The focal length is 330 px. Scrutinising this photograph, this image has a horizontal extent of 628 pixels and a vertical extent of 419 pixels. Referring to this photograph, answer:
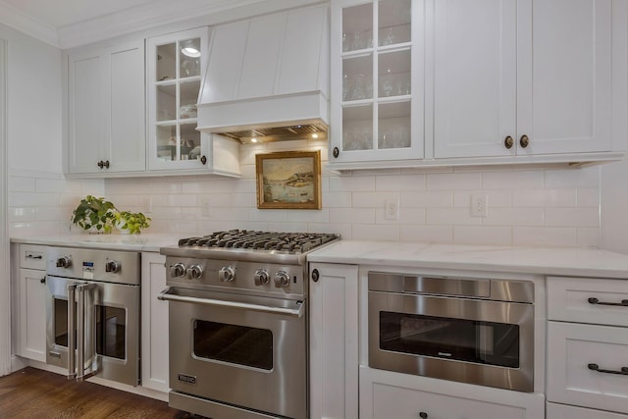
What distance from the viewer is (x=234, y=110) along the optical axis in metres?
1.94

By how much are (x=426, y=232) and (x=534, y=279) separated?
75 cm

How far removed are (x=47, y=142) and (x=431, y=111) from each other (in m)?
2.80

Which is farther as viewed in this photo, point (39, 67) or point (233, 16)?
point (39, 67)

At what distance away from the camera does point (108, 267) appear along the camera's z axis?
6.57 ft

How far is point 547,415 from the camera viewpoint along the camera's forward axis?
130 centimetres

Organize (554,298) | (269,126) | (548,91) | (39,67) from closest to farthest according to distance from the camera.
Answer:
(554,298) → (548,91) → (269,126) → (39,67)

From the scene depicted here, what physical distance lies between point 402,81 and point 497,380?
58.7 inches

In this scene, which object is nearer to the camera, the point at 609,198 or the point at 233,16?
the point at 609,198

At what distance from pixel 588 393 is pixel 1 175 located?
11.5ft

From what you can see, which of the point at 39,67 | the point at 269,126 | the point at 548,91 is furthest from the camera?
the point at 39,67

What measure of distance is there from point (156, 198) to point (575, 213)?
2864mm

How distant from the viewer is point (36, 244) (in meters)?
2.26

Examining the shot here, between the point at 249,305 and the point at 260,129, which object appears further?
the point at 260,129

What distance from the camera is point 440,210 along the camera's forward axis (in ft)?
6.55

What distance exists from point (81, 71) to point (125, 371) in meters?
2.23

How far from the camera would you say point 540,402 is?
130cm

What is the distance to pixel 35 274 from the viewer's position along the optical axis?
90.0 inches

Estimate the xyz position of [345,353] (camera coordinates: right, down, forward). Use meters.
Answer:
(0.15, 0.68, 1.54)

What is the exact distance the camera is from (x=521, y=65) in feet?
5.14

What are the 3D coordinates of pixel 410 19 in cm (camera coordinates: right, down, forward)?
(51, -101, 175)

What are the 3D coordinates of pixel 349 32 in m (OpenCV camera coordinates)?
(0.20, -1.01, 1.88)

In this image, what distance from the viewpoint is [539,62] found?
154 cm
